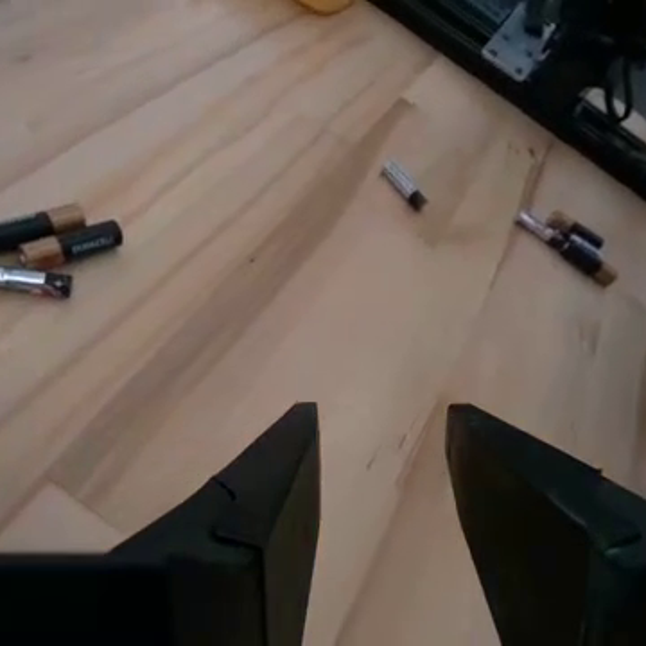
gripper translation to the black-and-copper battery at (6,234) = left 16 cm, up 0 cm, forward 17 cm
